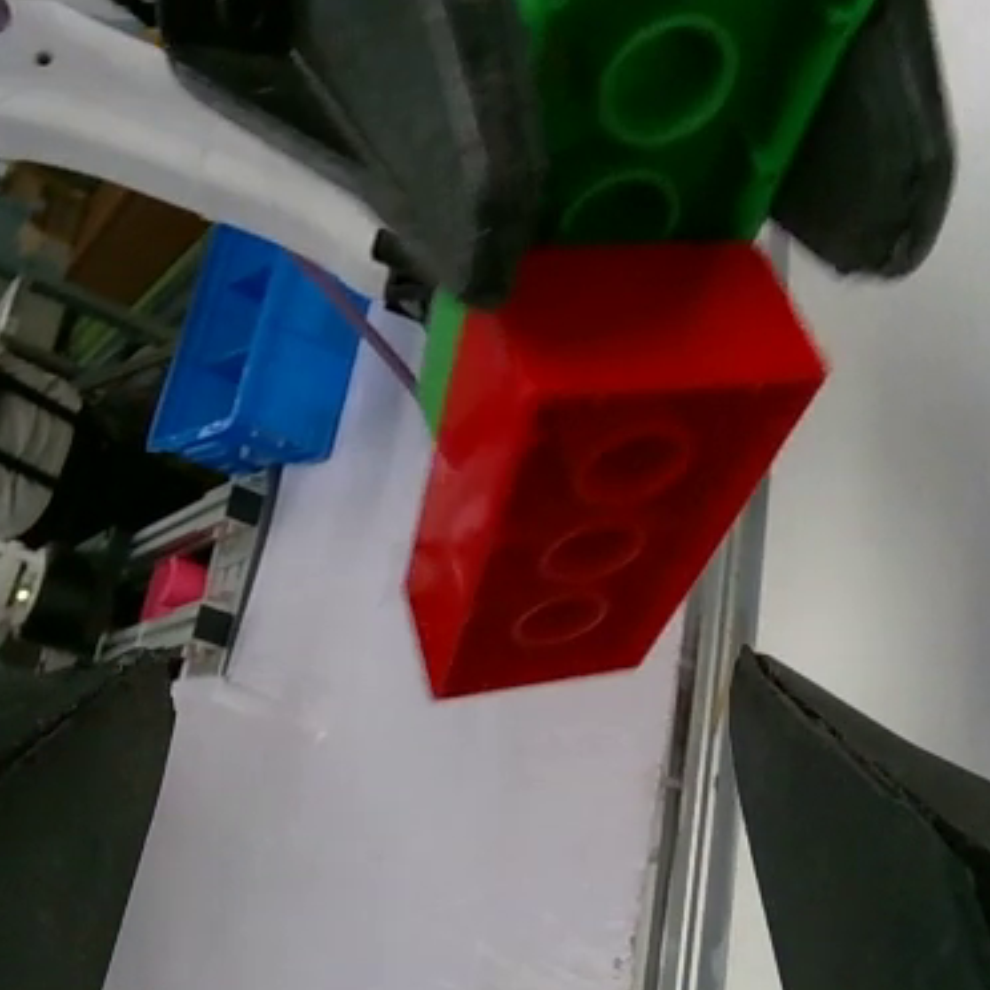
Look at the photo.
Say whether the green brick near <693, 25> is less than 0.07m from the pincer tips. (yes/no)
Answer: No.
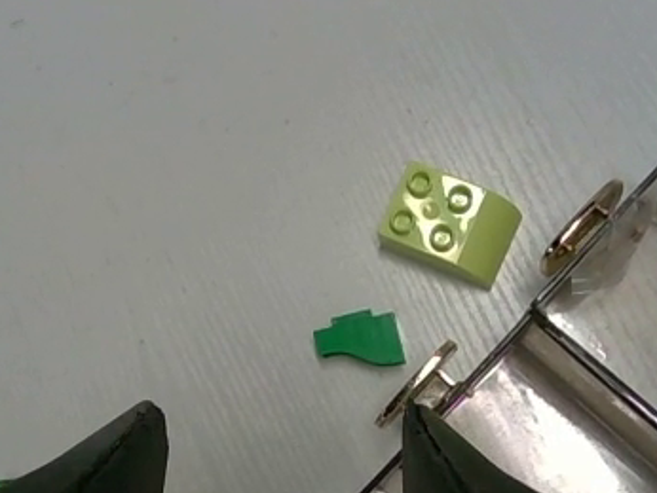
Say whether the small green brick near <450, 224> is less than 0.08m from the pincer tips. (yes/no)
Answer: No.
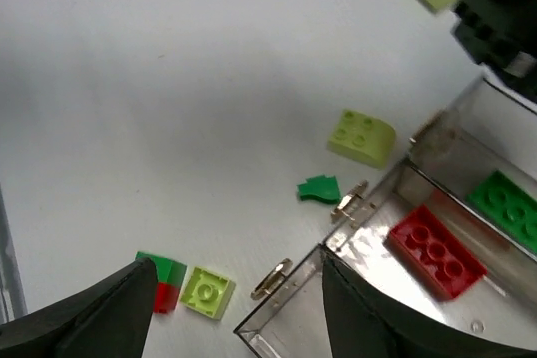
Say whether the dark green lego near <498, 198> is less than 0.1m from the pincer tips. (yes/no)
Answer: No.
